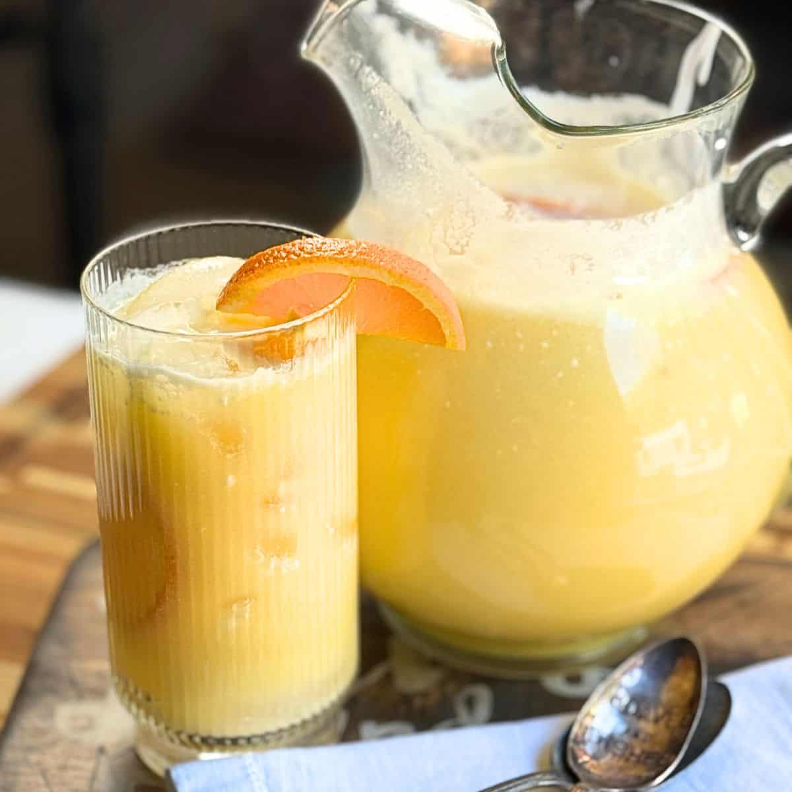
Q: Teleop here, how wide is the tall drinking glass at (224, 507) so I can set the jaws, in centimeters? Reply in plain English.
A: The real width of the tall drinking glass at (224, 507) is roughly 6.8 cm.
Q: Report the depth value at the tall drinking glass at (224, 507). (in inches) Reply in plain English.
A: The camera sees the tall drinking glass at (224, 507) at a depth of 19.9 in.
